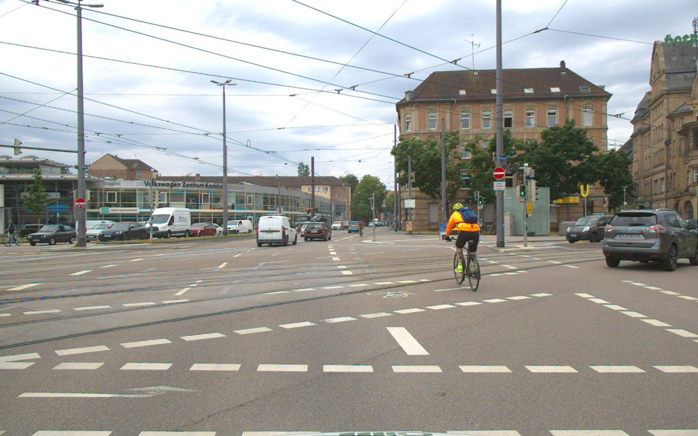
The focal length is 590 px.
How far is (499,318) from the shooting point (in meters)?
8.80

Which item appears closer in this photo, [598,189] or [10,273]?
[10,273]

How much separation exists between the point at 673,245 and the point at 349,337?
13251 mm

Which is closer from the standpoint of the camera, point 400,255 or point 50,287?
point 50,287

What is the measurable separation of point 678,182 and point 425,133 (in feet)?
109

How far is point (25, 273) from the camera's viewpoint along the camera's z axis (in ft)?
55.3

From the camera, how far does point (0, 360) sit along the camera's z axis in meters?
5.92

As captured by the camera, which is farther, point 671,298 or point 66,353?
point 671,298

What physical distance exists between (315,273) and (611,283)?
7170 millimetres

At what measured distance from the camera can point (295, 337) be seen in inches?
286

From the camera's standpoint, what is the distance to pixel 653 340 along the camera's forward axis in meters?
7.35

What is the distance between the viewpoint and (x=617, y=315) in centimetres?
922

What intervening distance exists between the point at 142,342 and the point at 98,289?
20.1ft

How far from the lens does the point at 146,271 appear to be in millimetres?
16991

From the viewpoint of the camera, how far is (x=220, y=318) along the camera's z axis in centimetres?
848

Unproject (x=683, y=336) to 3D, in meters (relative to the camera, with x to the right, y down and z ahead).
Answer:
(4.28, 1.52, 7.64)

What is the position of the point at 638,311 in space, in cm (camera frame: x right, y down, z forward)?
(461, 151, 955)

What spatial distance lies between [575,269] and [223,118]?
4544 cm

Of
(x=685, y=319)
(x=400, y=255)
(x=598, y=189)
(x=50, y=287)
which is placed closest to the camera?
(x=685, y=319)

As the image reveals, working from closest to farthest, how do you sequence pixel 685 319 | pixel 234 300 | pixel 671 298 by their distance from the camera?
pixel 685 319
pixel 234 300
pixel 671 298

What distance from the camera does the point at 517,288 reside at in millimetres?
12158

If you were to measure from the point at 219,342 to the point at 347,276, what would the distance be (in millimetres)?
8250

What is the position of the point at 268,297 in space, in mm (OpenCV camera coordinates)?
(-1563, 1429, 10621)
